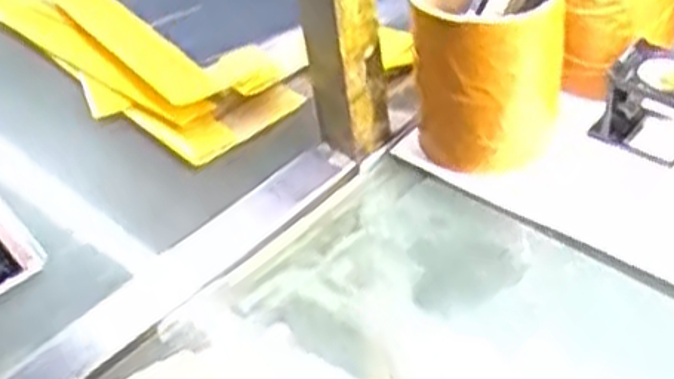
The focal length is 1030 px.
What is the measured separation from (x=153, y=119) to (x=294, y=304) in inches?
6.78

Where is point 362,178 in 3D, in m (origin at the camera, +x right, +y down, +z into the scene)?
(0.014, -0.006, 0.581)

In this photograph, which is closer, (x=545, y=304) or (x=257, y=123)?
(x=545, y=304)

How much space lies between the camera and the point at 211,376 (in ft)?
1.520

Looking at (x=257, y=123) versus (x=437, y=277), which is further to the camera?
(x=257, y=123)

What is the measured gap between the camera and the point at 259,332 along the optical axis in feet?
1.648

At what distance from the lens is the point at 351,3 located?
0.521 meters

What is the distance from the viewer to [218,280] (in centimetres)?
53.8

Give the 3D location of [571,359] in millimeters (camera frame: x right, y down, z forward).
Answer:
(110, 80, 482)

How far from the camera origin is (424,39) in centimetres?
53.5

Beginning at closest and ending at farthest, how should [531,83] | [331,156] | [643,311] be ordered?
[643,311]
[531,83]
[331,156]

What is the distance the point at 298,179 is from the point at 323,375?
0.134m

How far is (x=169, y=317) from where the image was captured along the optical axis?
20.45 inches

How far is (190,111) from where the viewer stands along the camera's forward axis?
61.3 centimetres

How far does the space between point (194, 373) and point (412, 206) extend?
0.161m

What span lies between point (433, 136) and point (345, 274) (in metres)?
0.095

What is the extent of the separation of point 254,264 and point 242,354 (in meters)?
0.069

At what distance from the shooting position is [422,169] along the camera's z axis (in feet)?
1.894

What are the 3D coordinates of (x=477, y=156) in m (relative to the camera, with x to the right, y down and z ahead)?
(0.077, -0.018, 0.564)

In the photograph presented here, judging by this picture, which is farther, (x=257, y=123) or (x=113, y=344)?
(x=257, y=123)

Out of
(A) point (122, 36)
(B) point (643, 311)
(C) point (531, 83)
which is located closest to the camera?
(B) point (643, 311)

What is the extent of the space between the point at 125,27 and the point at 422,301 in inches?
25.25

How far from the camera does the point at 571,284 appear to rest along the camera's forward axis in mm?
507
